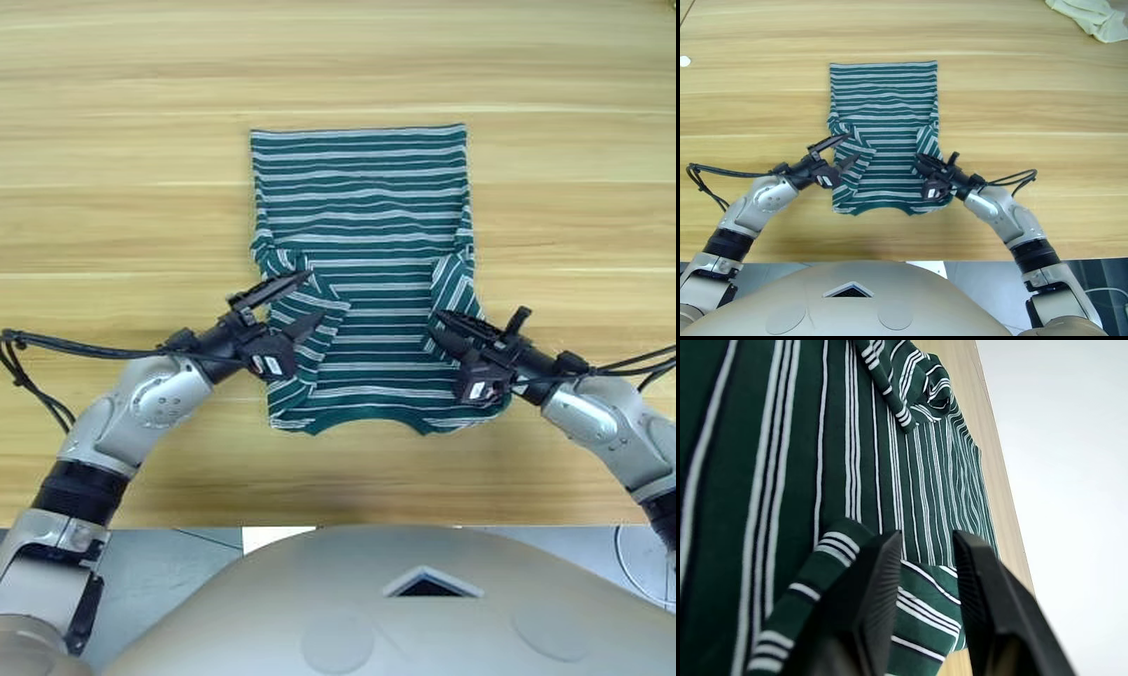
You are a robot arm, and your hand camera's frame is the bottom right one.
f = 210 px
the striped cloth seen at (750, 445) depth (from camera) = 10.1 centimeters
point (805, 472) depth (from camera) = 11.7 centimeters
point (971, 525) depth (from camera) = 32.1 centimeters
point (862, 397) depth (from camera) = 16.8 centimeters
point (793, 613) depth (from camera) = 8.9 centimeters
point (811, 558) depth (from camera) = 10.2 centimeters
